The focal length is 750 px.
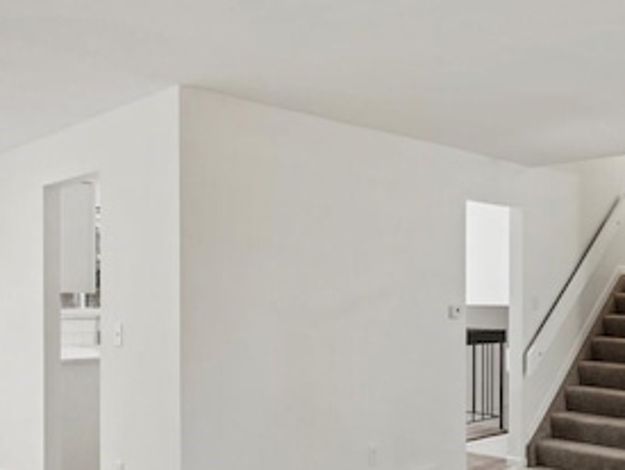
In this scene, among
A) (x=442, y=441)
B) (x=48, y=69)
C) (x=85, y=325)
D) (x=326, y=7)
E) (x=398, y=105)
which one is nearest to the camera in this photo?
(x=326, y=7)

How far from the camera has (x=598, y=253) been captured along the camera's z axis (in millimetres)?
7075

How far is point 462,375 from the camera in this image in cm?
545

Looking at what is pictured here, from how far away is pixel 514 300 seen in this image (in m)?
6.20

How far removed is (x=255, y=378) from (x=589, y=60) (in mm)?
2275

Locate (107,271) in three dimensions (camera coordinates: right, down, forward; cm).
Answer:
(-119, 22, 426)

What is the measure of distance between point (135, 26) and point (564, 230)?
4.80m

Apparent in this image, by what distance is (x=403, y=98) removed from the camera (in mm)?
4158

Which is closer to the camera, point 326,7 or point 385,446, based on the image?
point 326,7

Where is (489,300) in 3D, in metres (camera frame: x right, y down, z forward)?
(1.88, 0.73, 8.02)

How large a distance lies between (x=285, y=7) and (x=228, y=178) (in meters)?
1.31

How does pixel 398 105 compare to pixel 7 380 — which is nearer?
pixel 398 105

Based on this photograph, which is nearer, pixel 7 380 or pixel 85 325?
pixel 7 380

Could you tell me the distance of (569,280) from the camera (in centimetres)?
678

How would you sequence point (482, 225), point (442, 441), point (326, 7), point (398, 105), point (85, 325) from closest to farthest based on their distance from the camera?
point (326, 7)
point (398, 105)
point (442, 441)
point (85, 325)
point (482, 225)

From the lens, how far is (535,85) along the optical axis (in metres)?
3.93

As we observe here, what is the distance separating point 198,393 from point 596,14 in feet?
8.10

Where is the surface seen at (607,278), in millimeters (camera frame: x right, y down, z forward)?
(2837, 442, 7330)

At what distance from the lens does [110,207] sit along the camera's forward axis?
4.28 meters

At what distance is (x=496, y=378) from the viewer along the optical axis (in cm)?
813

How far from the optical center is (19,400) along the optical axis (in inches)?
202

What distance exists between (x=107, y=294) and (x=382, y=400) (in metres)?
1.87

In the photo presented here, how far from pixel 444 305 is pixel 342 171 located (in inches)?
53.9
